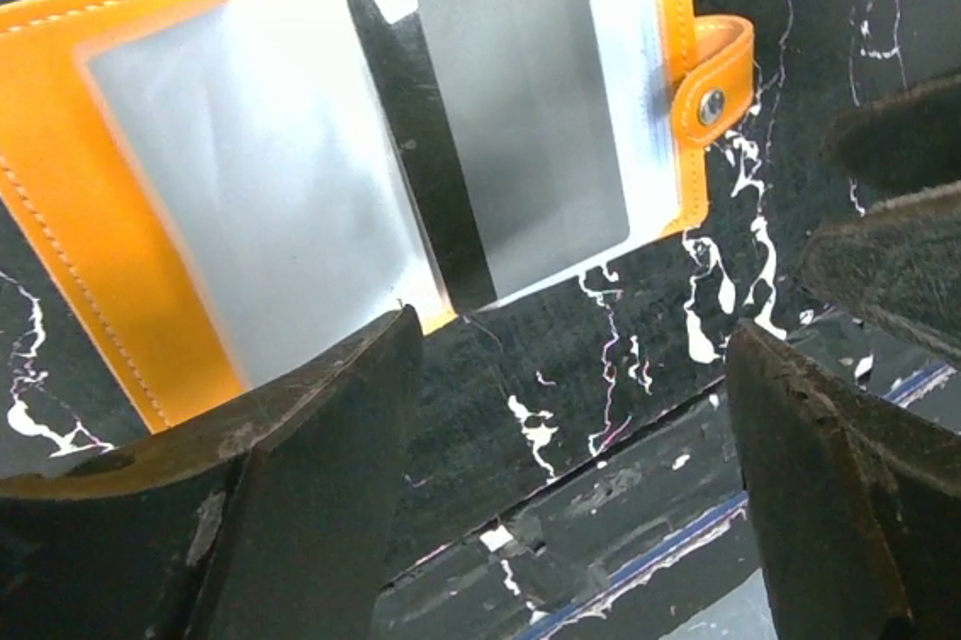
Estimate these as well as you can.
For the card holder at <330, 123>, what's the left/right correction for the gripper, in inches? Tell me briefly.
About 2.0 in to the left, I think.

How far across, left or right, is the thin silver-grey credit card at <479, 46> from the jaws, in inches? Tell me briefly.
0.8 in to the left, more or less.

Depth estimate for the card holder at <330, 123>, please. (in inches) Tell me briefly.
That's 6.1 in.

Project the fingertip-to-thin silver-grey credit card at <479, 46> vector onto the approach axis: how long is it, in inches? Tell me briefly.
About 2.3 in.

